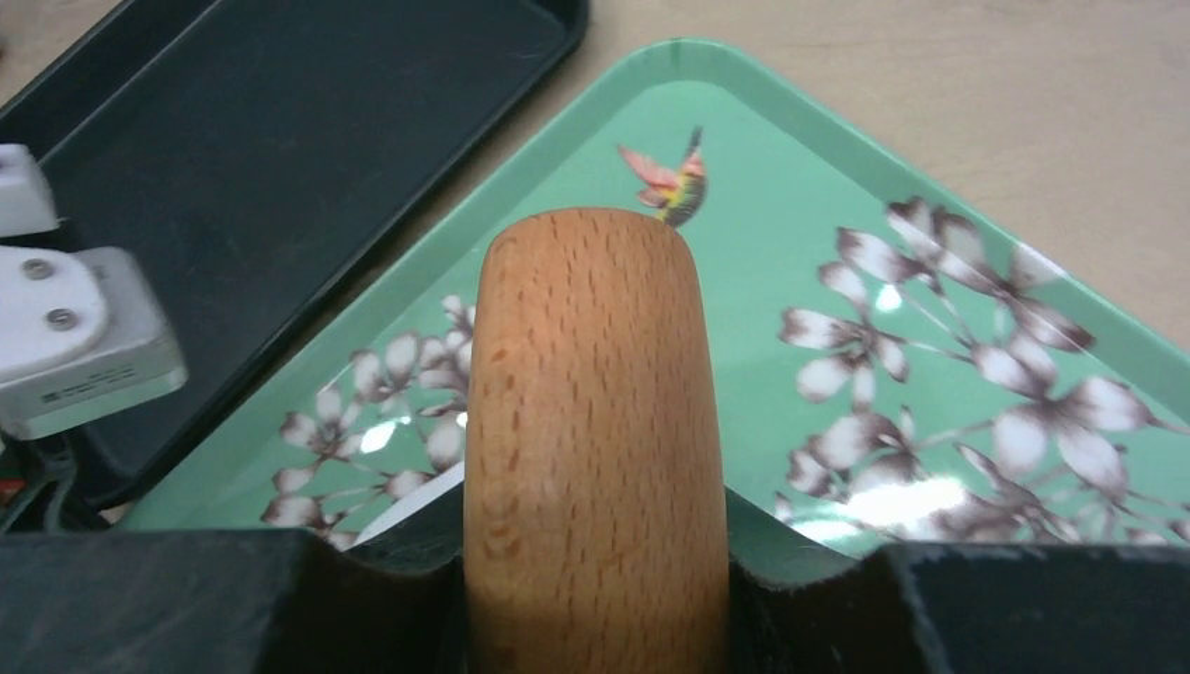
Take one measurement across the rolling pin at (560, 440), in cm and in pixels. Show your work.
Physical size ≈ 3.5 cm
Endpoints: (466, 440), (719, 440)
Size in the image = 719 − 466 = 253 px
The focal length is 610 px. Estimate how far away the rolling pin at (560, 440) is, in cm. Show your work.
Distance = focal length × physical size ÷ size in the image = 610 × 3.5 ÷ 253 = 8.4 cm
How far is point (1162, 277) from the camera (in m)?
0.235
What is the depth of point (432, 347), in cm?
27.5
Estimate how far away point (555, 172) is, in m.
0.291
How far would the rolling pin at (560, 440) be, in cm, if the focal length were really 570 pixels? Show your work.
Distance = focal length × physical size ÷ size in the image = 570 × 3.5 ÷ 253 = 7.9 cm
